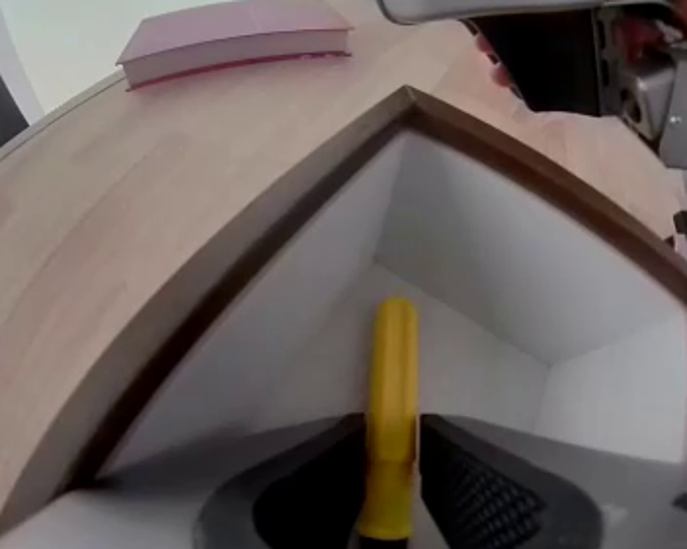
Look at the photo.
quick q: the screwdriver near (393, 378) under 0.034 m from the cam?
nope
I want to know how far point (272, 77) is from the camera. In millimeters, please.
Maybe 253 mm.
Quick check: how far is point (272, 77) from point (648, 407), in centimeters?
Roughly 34.5 cm.
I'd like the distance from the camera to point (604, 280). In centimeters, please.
7.5 cm.
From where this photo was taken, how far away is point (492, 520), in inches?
It's roughly 1.7 in from the lens.
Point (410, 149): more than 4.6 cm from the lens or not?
yep
